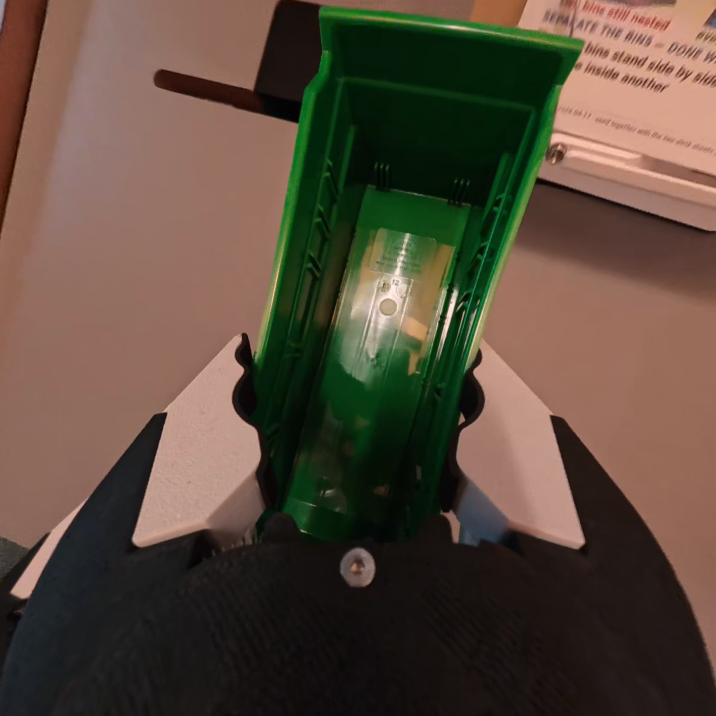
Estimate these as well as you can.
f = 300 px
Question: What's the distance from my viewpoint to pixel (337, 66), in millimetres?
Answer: Roughly 138 mm from the viewpoint.

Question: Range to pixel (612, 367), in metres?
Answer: That's 0.290 m.

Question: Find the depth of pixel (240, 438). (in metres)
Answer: Estimated at 0.077 m.

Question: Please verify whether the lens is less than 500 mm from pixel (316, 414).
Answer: yes

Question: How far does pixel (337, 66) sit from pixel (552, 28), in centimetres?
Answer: That's roughly 12.0 cm.

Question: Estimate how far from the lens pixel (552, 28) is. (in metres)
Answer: Maybe 0.157 m.

